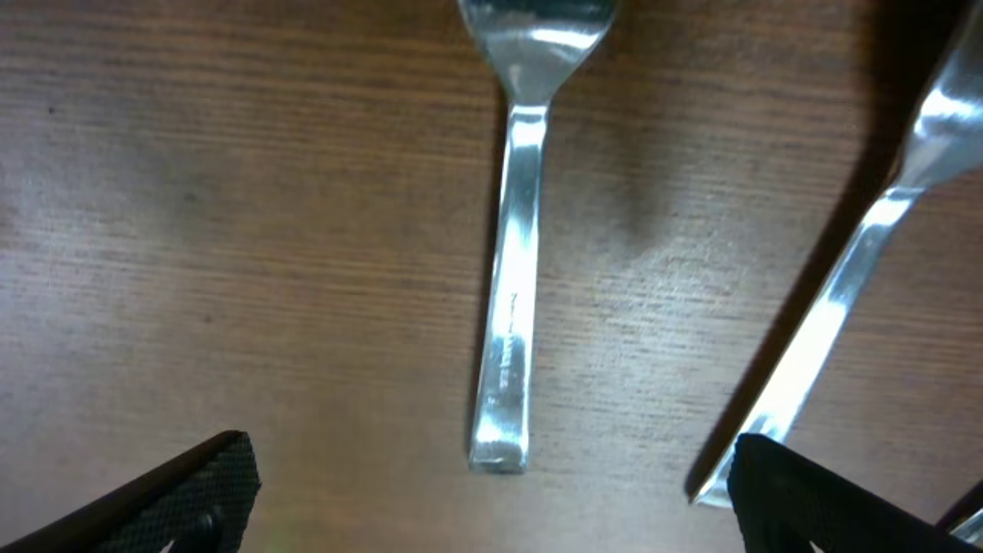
Query: Sorting the fork at (515, 277) and the steel utensil at (860, 277) by pixel x in descending order, which comes first, the fork at (515, 277) or the steel utensil at (860, 277)?
Result: The steel utensil
Query: In a horizontally mirrored copy of this shot, the fork at (515, 277) sits on which side of the steel utensil at (860, 277), right or left?
Result: Right
